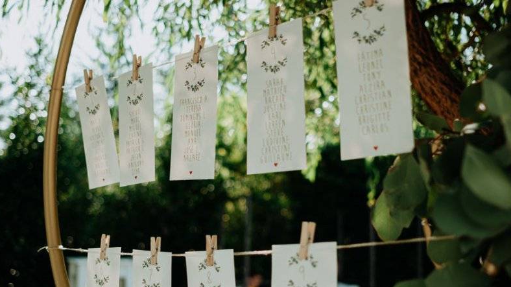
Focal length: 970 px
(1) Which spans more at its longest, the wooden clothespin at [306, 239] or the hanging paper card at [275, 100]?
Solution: The hanging paper card
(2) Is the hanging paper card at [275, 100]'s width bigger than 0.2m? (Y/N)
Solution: N
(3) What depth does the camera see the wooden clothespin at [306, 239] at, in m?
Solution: About 1.31m
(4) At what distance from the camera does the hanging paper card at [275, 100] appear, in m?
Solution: About 1.38m
